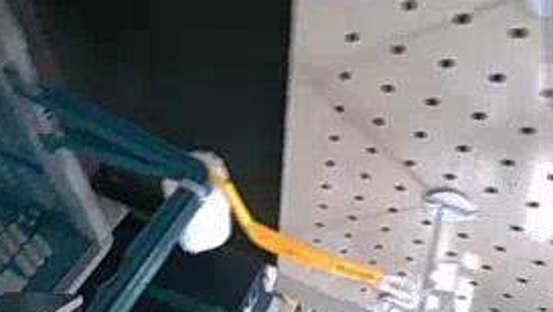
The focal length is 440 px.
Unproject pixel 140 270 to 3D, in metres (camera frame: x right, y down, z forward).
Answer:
(-0.058, 0.049, 0.190)

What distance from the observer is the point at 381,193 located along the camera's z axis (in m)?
0.346

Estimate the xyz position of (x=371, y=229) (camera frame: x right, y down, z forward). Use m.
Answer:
(0.084, 0.065, 0.384)

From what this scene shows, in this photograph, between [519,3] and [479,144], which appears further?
[479,144]

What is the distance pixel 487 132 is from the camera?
0.268m

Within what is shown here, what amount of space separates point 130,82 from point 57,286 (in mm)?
188

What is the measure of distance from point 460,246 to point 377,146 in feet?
0.373

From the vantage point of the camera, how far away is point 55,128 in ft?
0.880

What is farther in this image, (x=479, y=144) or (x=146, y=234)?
(x=479, y=144)

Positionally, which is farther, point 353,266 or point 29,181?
point 29,181

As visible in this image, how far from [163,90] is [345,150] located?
0.590 ft

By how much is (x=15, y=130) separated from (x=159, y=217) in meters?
0.138

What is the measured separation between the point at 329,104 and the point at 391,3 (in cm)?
8.8

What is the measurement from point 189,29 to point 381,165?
0.180 metres

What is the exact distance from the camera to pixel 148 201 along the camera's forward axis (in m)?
0.555

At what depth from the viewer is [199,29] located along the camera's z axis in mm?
335

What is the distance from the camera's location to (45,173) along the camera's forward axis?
30.5 cm

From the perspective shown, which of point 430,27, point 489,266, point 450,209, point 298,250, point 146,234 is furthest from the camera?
point 489,266

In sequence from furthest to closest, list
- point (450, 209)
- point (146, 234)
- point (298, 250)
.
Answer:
point (450, 209) → point (298, 250) → point (146, 234)

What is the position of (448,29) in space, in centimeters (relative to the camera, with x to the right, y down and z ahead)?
(9.4, -6.9, 23.5)

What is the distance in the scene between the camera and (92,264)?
1.157ft

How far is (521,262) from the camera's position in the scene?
13.04 inches

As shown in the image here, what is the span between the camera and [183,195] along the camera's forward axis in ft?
0.711
